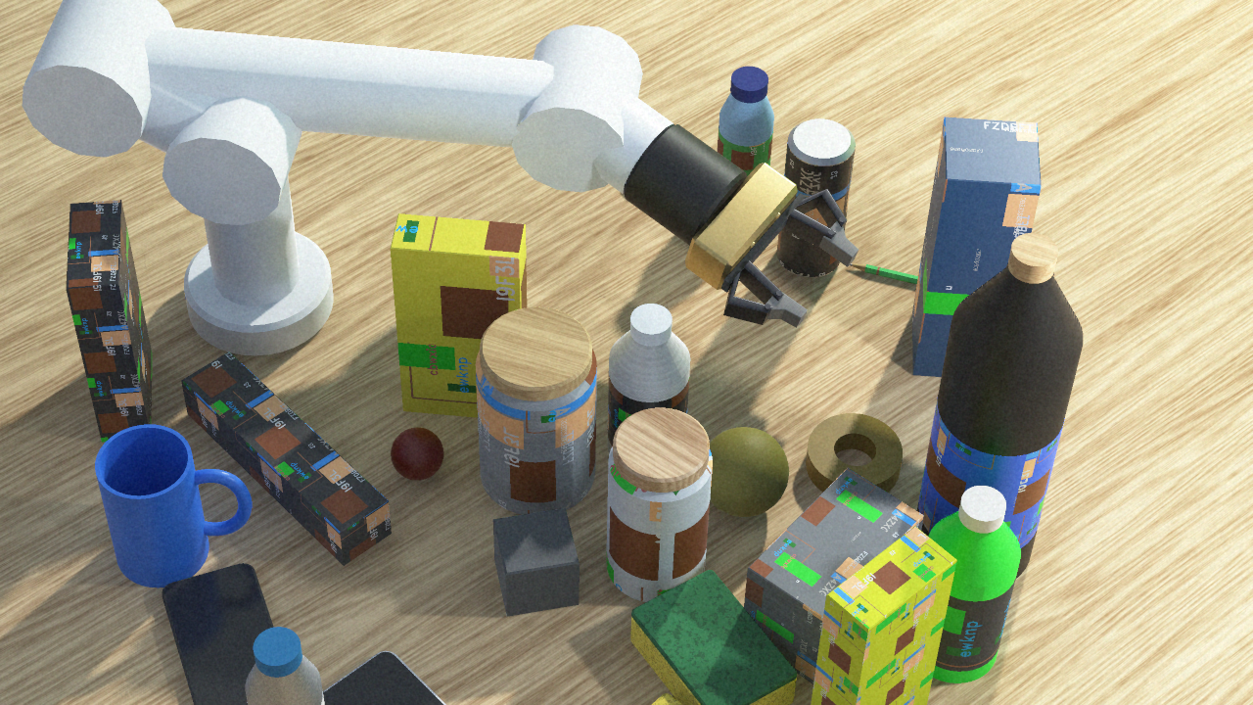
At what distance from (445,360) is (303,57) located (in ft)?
0.814

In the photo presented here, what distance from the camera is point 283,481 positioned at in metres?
1.708

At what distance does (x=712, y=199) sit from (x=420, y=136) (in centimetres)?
22.6

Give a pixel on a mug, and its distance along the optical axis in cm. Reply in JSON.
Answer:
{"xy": [166, 518], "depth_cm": 163.4}

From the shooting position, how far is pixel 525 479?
169.8 cm

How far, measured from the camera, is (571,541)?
1.657 meters

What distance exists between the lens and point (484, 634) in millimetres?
1667

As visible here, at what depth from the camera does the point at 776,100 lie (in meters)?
2.049

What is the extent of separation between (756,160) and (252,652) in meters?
0.586

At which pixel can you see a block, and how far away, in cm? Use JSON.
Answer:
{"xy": [536, 562], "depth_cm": 164.4}

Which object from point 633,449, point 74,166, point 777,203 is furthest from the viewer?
point 74,166

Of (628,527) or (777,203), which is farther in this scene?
(777,203)

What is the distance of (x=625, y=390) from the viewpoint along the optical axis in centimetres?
170.1

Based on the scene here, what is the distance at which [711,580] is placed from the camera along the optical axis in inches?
65.21

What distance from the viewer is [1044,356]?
1.522 metres

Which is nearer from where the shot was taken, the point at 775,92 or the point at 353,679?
the point at 353,679

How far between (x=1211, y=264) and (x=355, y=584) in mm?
757

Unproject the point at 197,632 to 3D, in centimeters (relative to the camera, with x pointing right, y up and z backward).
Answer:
(-30.4, -19.8, -165.3)

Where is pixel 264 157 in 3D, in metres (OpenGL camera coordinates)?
(-0.261, 0.141, -1.687)
